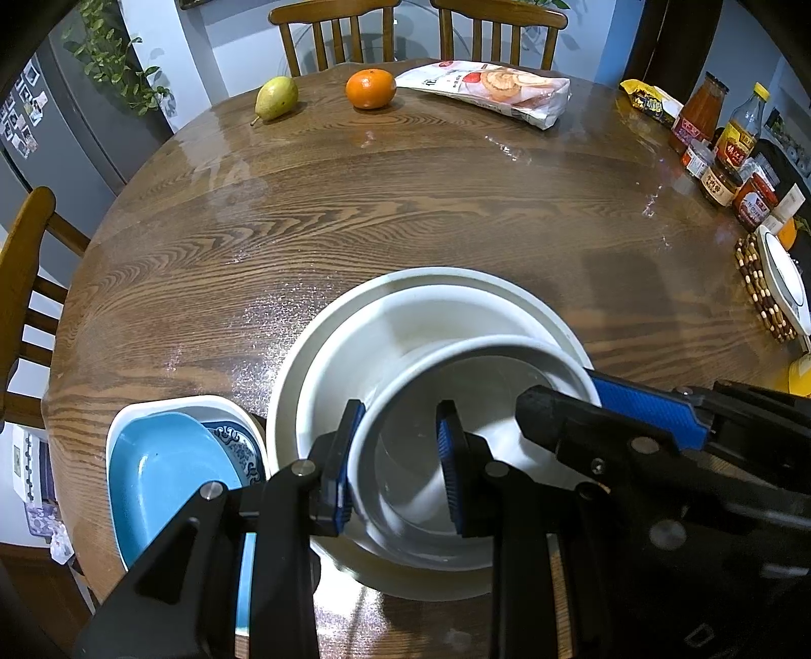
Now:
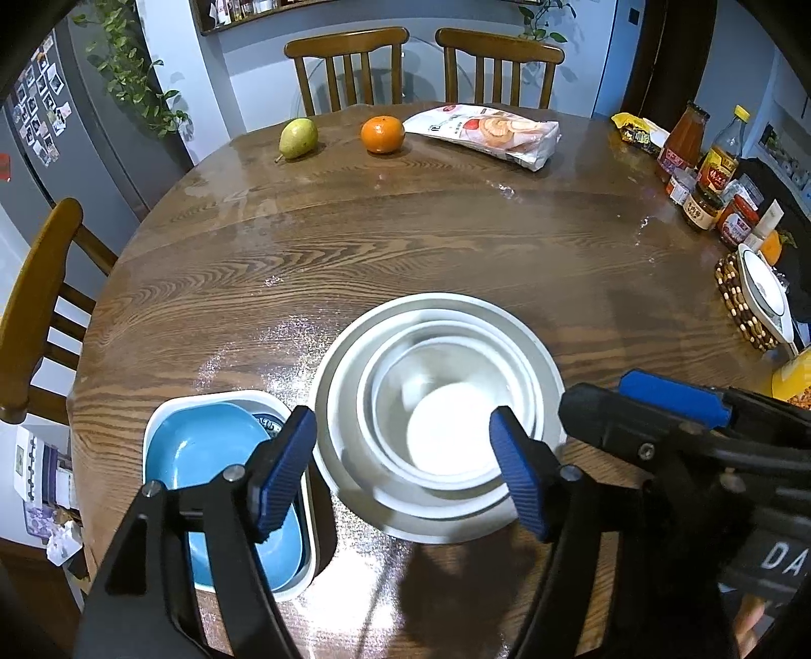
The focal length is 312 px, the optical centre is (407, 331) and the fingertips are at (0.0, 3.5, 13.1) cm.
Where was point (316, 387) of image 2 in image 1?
[280, 388]
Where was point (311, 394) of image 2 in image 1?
[273, 397]
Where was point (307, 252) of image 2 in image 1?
[280, 220]
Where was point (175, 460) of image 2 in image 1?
[139, 474]
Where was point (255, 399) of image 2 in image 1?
[211, 404]
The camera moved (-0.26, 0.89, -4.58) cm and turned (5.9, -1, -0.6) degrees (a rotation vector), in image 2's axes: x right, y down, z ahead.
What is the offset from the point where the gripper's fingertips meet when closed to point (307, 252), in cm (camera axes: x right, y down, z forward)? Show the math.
Same point in image 1: (280, 220)
Lens distortion: too large to triangulate
Depth by eye ≈ 28.6 cm
Right of the camera ≈ -9.8 cm
Down from the camera ≈ -7.8 cm
Offset = (right, down, depth) − fingertips = (-9.8, -7.8, 28.6) − (0.0, 3.5, 13.1) = (-9.8, -11.3, 15.5) cm
Is that point where the fingertips would close? no
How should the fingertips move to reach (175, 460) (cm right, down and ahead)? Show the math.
Same point in image 1: (139, 474)
Lens distortion: too large to triangulate
Depth by eye ≈ 17.4 cm
Right of the camera ≈ -17.8 cm
Down from the camera ≈ 9.9 cm
Offset = (right, down, depth) − fingertips = (-17.8, 9.9, 17.4) − (0.0, 3.5, 13.1) = (-17.8, 6.4, 4.3) cm
Is that point where the fingertips would close? no
